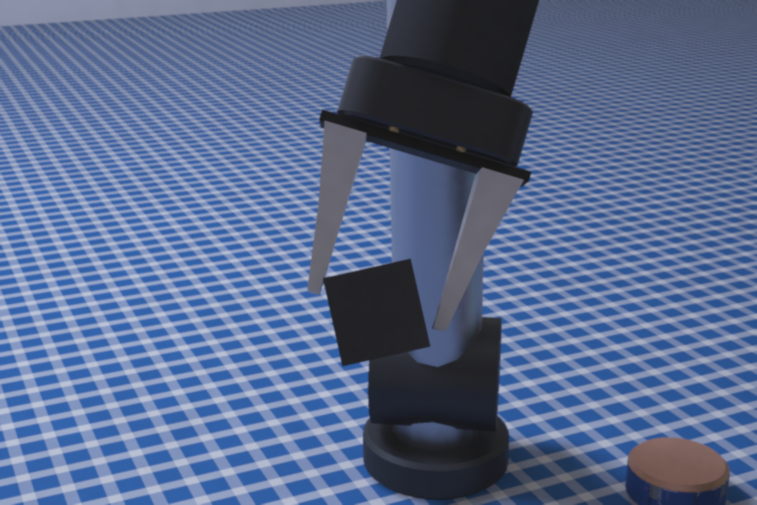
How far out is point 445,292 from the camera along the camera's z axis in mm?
549

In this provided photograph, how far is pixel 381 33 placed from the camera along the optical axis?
3192 mm

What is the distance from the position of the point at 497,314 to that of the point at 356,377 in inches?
9.17

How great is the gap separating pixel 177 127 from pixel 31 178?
1.283ft

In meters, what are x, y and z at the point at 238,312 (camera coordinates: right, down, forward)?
(-0.168, 0.071, 1.338)

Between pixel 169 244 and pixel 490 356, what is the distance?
2.430ft

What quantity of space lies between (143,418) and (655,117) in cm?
146.0

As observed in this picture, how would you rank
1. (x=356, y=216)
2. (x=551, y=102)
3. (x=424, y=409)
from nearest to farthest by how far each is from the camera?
1. (x=424, y=409)
2. (x=356, y=216)
3. (x=551, y=102)

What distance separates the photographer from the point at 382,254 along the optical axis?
1.520 meters

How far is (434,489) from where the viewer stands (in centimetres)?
95.3

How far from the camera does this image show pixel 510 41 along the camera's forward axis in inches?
21.22

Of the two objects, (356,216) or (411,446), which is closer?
(411,446)

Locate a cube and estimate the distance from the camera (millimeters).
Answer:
(376,312), 533 millimeters

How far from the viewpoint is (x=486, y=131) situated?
1.763 feet

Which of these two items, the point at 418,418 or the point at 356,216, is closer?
the point at 418,418

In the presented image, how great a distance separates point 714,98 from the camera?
2.410m

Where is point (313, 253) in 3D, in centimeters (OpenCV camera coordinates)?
(-3.2, 0.1, 54.8)

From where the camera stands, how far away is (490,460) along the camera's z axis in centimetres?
96.2
